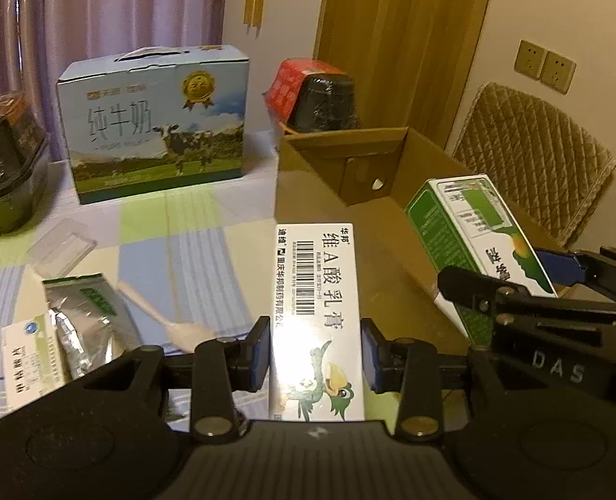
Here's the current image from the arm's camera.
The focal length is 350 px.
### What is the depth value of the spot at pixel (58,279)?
0.299 m

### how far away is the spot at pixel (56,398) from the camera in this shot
0.058 m

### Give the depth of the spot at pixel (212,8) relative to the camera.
1.035 m

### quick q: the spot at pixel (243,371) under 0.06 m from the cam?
no

